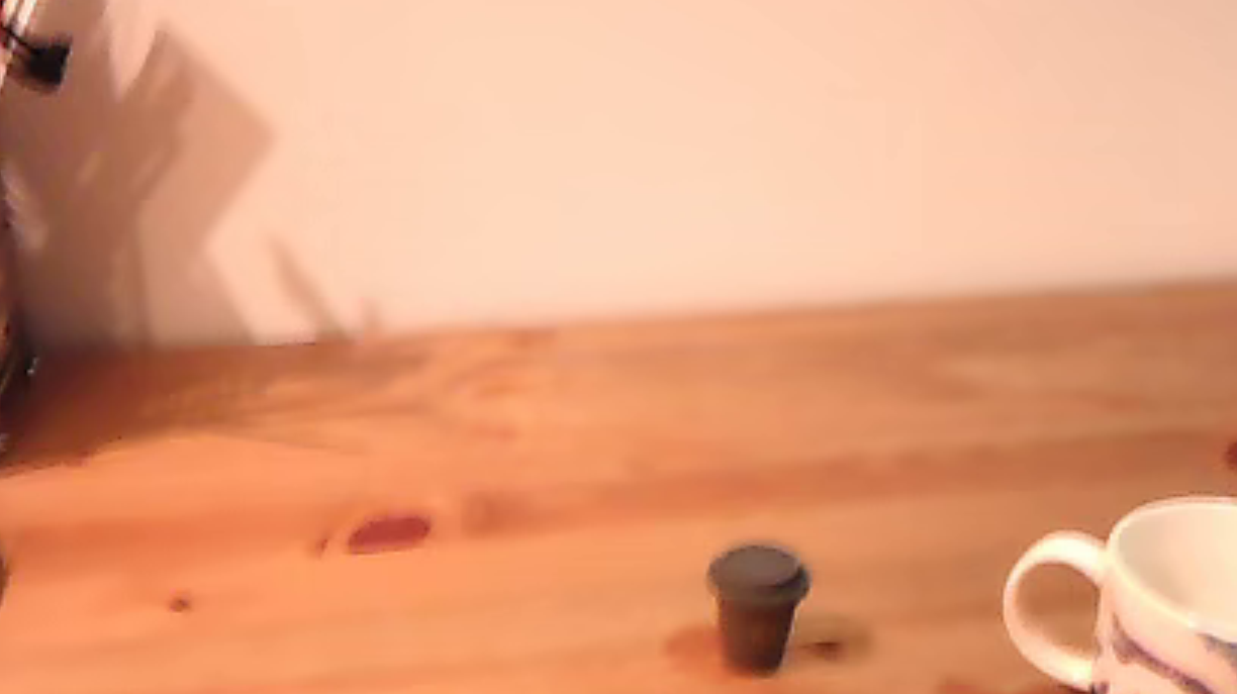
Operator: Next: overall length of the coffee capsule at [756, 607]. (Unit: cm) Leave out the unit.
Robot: 4.6
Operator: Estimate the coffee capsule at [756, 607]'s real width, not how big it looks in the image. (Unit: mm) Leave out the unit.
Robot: 31
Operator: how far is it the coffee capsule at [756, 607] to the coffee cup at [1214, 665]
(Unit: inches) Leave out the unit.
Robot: 5.7
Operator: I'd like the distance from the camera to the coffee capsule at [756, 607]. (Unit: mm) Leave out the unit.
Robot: 476
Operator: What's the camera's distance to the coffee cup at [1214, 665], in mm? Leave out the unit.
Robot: 392
